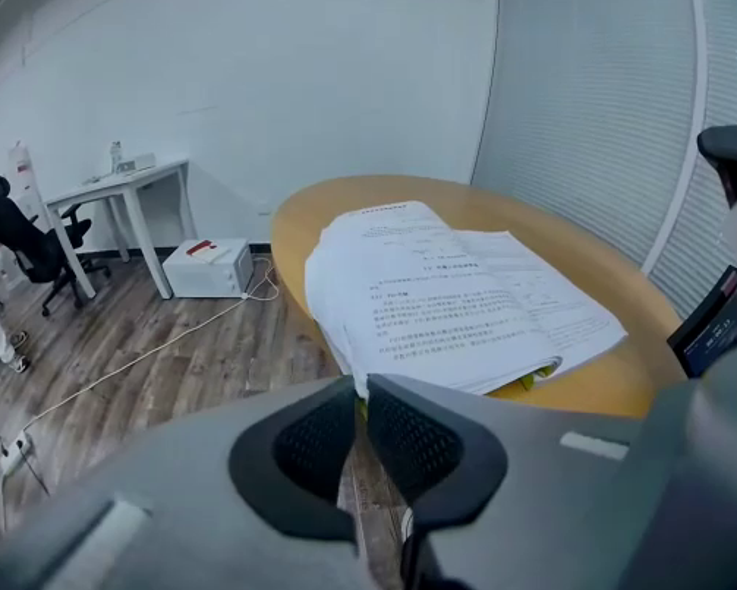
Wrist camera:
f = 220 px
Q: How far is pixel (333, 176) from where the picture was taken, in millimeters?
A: Roughly 1371 mm
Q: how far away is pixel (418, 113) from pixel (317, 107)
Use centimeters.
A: Roughly 67.6 cm
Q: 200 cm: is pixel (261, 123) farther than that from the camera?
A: Nope
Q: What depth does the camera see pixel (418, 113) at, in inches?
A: Roughly 46.5 in
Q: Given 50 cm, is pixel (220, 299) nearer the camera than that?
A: Nope
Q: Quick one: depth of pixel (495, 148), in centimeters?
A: Roughly 100.4 cm
